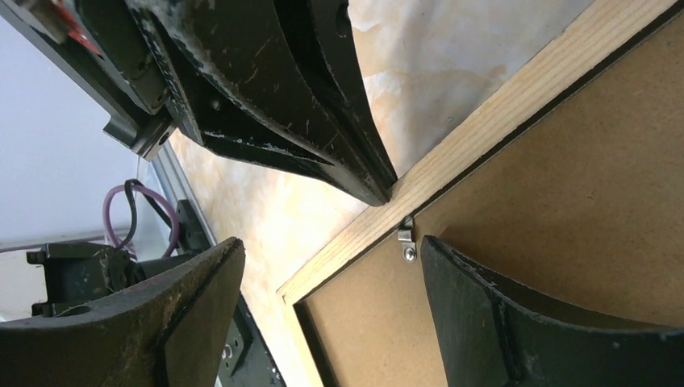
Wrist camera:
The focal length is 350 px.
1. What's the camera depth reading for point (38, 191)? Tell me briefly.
Looks like 0.525 m.
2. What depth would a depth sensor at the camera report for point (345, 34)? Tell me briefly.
About 0.100 m from the camera.
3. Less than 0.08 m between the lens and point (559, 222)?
no
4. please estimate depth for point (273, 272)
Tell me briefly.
0.281 m or so.
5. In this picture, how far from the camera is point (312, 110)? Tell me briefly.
Somewhere near 0.099 m.
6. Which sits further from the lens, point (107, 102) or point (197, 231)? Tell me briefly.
My answer is point (197, 231).
